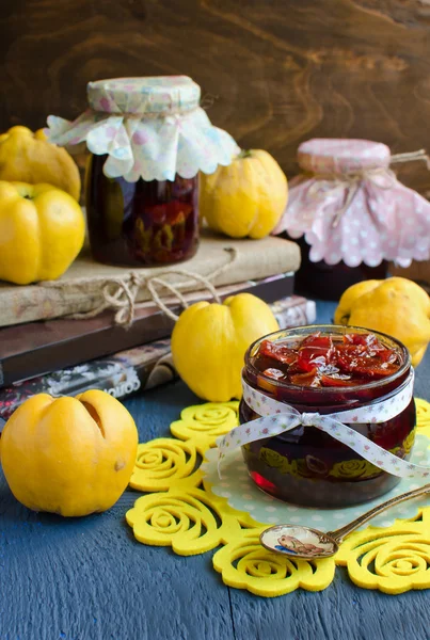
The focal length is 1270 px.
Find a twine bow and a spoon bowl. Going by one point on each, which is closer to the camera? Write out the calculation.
Twine bow: at (137, 282), depth ≈ 80.5 cm
Spoon bowl: at (299, 542), depth ≈ 62.9 cm
Comparison: 62.9 < 80.5
Closer: spoon bowl
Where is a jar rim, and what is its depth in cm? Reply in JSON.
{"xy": [338, 331], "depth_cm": 71.1}
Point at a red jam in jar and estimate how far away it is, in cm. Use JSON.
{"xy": [327, 392], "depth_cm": 64.2}
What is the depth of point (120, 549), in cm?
63.8
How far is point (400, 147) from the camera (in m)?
1.001
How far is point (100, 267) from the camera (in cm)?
83.1
